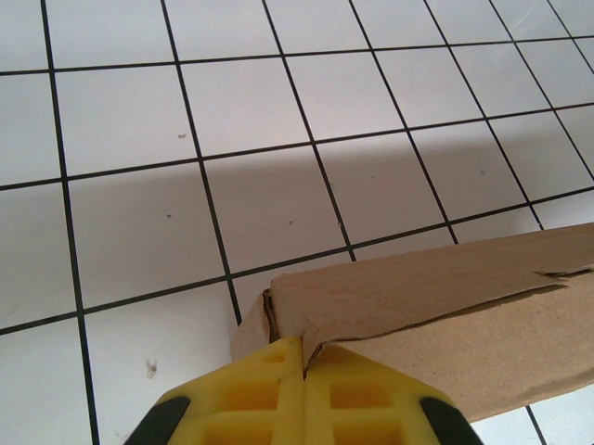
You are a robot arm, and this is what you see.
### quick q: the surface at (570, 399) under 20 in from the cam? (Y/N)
Y

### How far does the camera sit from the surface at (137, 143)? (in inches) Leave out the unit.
11.4

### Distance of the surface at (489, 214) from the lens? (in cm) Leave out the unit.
34.3

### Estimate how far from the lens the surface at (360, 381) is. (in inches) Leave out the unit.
2.8

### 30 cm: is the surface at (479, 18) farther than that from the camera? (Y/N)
Y

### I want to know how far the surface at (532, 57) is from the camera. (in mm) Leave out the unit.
440

